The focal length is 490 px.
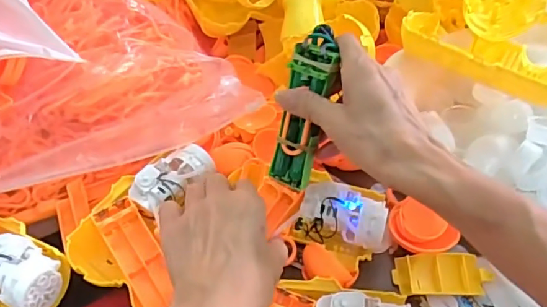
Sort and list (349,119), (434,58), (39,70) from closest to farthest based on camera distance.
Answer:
(349,119) → (434,58) → (39,70)

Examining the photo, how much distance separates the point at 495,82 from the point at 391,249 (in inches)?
6.06

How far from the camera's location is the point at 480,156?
38.3 centimetres

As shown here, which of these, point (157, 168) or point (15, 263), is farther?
point (157, 168)

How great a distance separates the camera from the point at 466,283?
37.8 cm

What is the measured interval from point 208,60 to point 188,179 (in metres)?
0.116

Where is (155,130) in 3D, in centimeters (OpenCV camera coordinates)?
(-10.7, -2.1, 44.5)

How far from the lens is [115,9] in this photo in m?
0.473

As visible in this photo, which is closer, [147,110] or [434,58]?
[434,58]

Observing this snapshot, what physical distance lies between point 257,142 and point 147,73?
0.118m

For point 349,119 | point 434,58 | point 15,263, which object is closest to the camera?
point 349,119

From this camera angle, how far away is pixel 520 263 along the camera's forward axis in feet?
0.834

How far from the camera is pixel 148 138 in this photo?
444 mm

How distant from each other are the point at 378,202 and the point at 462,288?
0.296ft

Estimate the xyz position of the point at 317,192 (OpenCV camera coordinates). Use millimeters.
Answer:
(35, 31, 398)

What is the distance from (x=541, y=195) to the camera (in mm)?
367

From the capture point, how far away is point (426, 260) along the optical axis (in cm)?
38.0

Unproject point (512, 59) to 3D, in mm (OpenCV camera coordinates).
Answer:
(197, -78, 404)

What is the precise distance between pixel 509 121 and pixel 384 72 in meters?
0.145

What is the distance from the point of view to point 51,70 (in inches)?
17.20

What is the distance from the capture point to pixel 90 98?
1.417ft

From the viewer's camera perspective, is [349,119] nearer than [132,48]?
Yes

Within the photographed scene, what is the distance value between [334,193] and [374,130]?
11.2 centimetres
